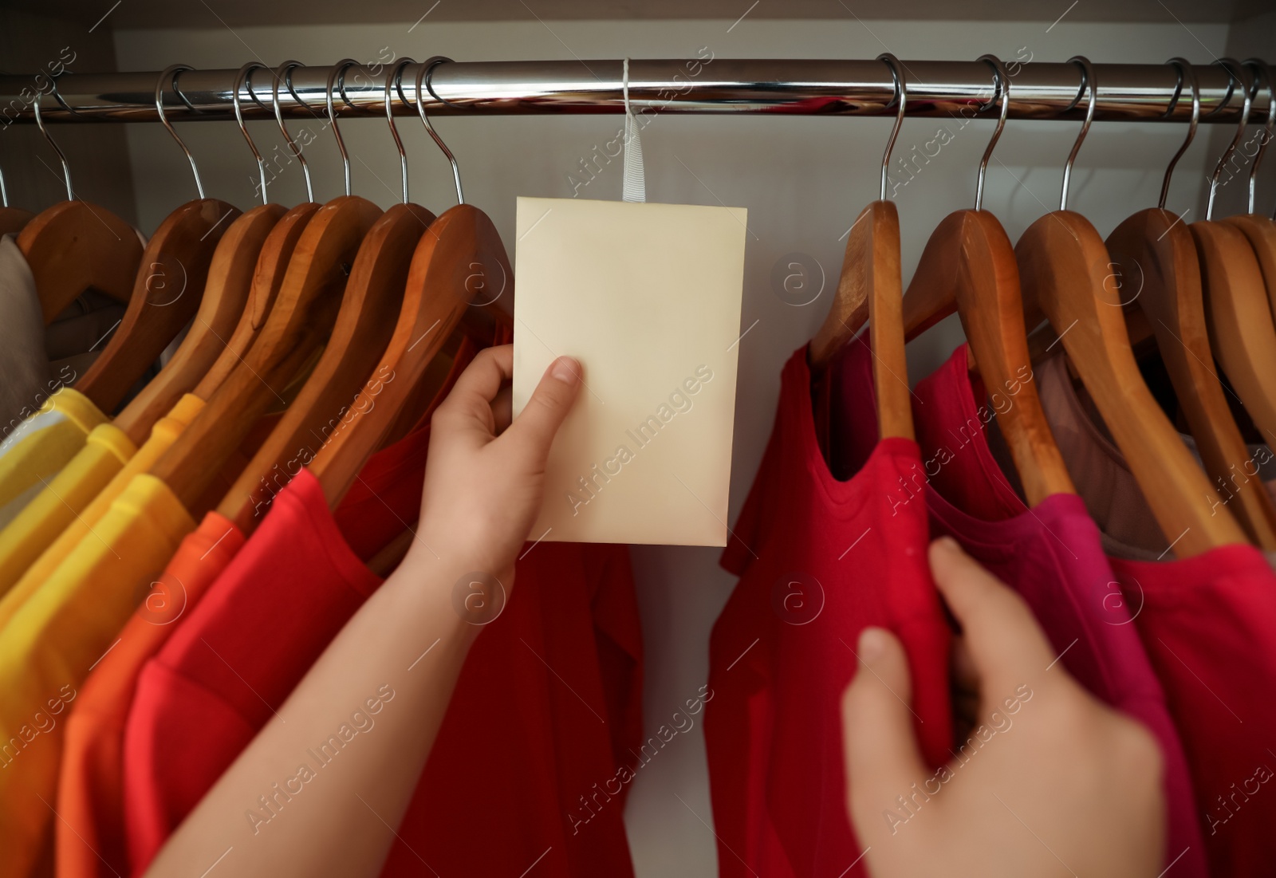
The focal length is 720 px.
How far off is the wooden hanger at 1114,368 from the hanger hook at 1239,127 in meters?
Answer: 0.190 metres.
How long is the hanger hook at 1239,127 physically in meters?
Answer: 0.090 metres.
